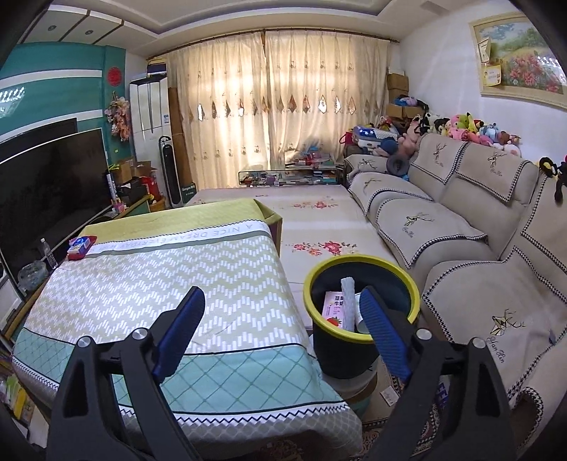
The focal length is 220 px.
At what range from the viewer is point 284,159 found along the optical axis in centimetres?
286.1

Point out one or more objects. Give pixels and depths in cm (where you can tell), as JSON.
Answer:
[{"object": "zigzag cloth table", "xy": [177, 284], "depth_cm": 35.1}, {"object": "pink carton", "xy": [335, 307], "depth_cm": 43.0}, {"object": "round black bin", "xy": [361, 319]}]

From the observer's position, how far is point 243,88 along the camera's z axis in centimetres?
236.3

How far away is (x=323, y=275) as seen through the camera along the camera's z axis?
454 mm

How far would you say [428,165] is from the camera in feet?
5.048

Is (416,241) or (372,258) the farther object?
(416,241)

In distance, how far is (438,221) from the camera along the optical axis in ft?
3.196

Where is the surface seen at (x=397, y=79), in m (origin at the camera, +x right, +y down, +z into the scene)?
(1.484, -1.980, 1.980)

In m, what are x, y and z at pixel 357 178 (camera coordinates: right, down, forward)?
(0.714, -0.521, 1.930)

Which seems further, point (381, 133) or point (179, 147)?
point (179, 147)

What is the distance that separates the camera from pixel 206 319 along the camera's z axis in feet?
0.935

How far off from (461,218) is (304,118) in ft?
7.369

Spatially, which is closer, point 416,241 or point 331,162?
point 416,241

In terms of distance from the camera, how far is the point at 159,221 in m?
0.547

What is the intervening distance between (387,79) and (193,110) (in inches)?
104.91

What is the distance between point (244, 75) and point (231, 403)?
10.137ft

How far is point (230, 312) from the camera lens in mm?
299

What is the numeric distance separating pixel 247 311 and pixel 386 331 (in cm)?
25.2
